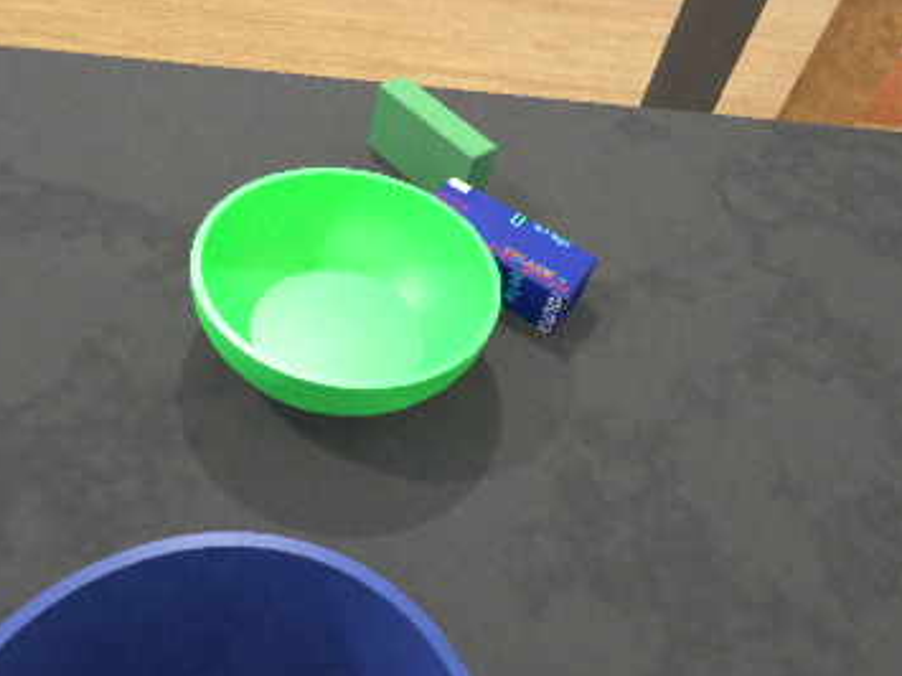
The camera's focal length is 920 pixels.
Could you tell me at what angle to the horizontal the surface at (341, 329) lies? 0°
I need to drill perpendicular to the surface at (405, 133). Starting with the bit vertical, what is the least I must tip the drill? 90°
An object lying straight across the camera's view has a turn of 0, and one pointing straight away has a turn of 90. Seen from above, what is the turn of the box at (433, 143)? 45°
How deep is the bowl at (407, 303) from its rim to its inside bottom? 3.8 cm
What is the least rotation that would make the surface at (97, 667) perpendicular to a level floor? 4°
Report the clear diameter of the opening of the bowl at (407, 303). 11.1 cm
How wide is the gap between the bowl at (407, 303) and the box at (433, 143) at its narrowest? 4.2 cm
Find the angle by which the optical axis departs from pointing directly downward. 43°
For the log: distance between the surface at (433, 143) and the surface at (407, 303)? 8.8 cm
